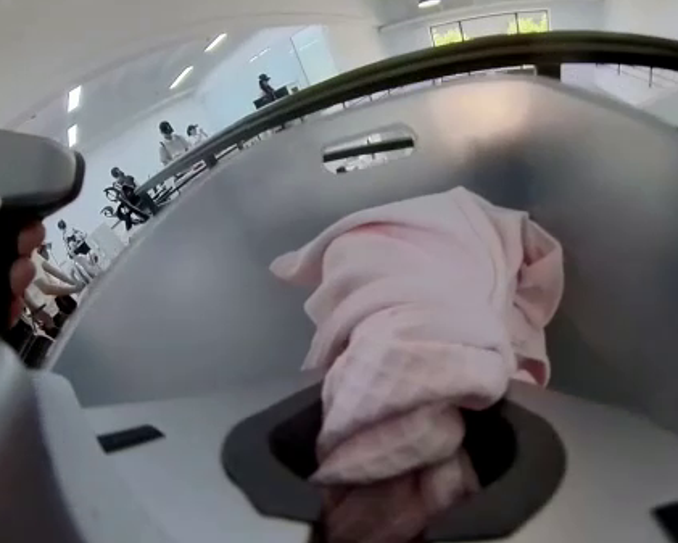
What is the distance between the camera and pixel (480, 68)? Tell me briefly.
36.6 cm from the camera.
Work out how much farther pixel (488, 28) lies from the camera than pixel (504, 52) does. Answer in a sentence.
Pixel (488, 28) is farther by 267.0 cm.
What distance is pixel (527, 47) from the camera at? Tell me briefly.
Roughly 27.1 cm.
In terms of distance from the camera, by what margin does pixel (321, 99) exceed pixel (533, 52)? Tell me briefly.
Close to 35.0 cm.
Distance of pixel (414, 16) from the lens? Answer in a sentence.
The depth is 358.6 cm.
